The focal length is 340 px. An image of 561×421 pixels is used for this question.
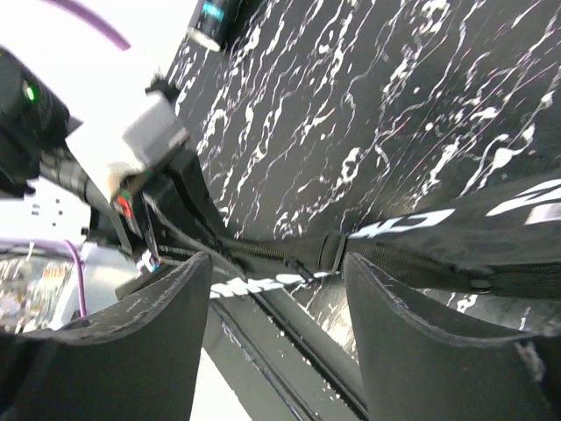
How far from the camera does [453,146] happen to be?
349mm

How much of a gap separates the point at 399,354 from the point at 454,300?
28.8 centimetres

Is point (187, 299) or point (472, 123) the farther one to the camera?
point (472, 123)

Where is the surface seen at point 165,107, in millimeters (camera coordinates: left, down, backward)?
(66, -59, -190)

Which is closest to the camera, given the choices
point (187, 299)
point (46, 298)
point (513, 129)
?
point (187, 299)

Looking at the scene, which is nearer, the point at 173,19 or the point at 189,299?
the point at 189,299

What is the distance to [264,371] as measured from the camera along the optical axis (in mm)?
445

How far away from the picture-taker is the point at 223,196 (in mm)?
558

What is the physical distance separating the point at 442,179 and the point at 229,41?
47.3cm

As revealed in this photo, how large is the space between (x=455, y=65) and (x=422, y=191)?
0.459 ft

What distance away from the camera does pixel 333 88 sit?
45.8 centimetres

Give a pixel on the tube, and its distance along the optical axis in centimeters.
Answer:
(215,17), 59.1 centimeters

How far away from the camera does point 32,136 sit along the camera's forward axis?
8.44 inches

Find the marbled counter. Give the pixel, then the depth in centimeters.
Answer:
(368, 87), 42.5 centimeters

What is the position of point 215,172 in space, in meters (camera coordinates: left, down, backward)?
(0.117, -0.071, -0.585)

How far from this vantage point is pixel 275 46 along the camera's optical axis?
0.55 metres

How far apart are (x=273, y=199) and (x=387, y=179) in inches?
6.62

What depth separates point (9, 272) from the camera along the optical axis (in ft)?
2.74

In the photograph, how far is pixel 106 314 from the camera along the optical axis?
8.0 centimetres
